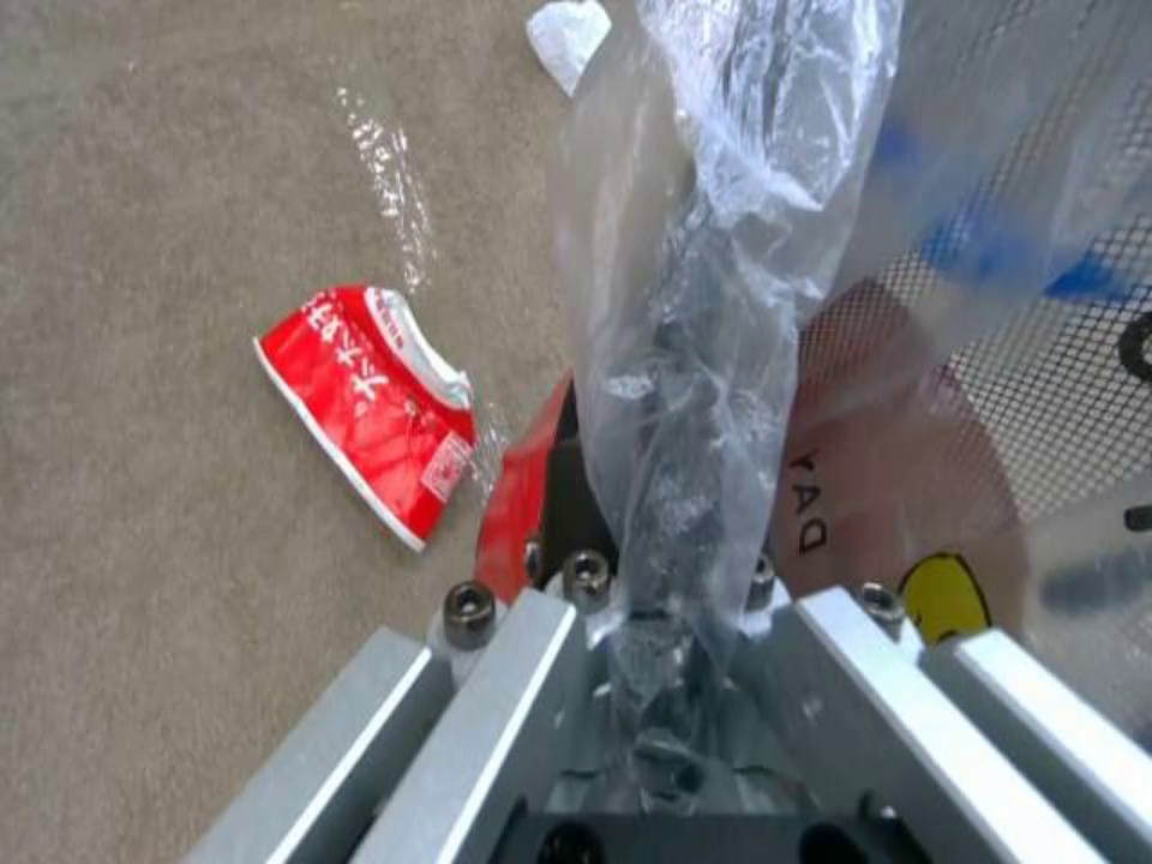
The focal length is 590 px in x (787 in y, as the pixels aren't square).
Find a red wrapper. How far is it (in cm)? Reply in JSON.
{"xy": [354, 364], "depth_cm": 43.5}
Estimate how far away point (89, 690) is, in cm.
36.7
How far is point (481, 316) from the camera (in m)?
0.507
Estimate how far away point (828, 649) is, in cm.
8.1
